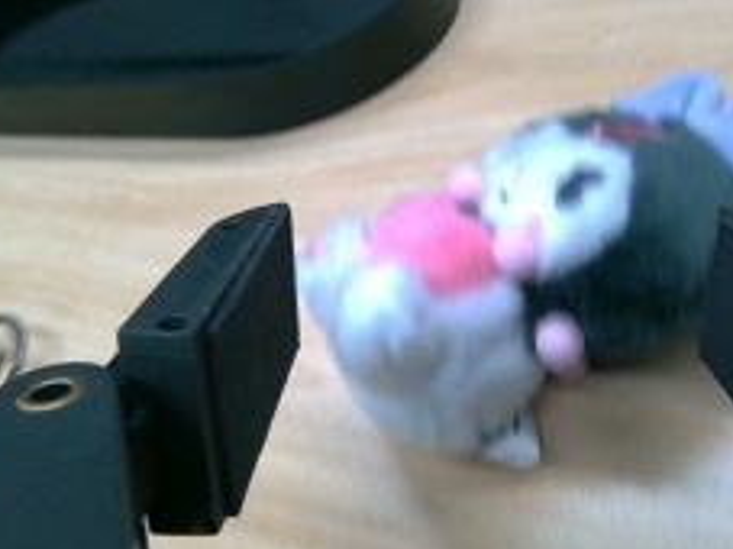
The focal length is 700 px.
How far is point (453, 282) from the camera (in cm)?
14.0
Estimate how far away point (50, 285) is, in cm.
25.0
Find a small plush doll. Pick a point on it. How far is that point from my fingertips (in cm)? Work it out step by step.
Where the fingertips would meet: at (496, 270), depth ≈ 11.2 cm
Small plush doll: at (414, 305), depth ≈ 13.3 cm
Ahead = object depth - fingertip depth = 13.3 - 11.2 = 2.1 cm
Right of the fingertips ≈ -1.4 cm
Down from the fingertips ≈ 0.8 cm
Total distance = sqrt(ahead^2 + right^2 + down^2) = sqrt(2.1^2 + (-1.4)^2 + 0.8^2) = 2.6 cm
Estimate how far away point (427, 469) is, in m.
0.16
